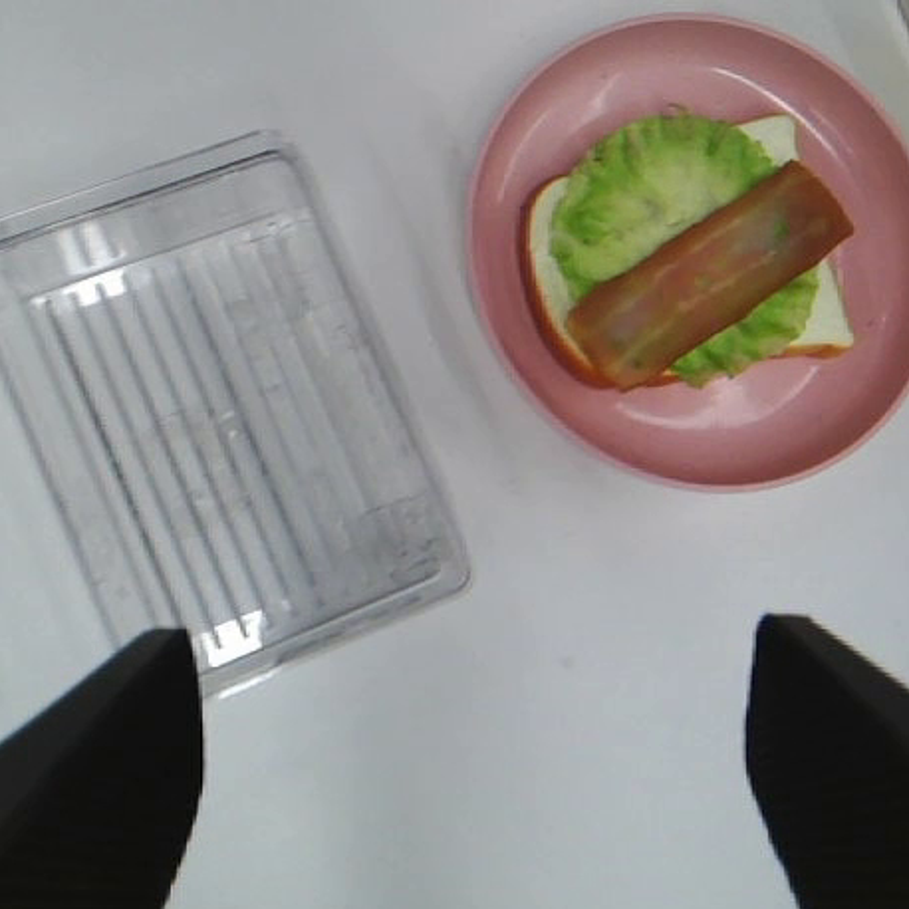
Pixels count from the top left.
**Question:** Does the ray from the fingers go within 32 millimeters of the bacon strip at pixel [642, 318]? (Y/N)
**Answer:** N

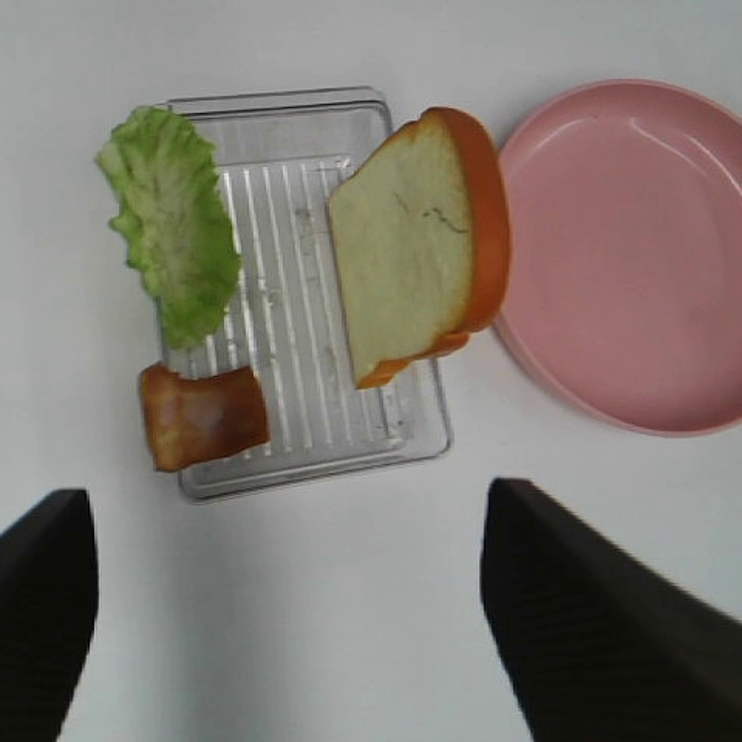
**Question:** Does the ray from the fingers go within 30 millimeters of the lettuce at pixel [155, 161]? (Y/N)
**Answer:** N

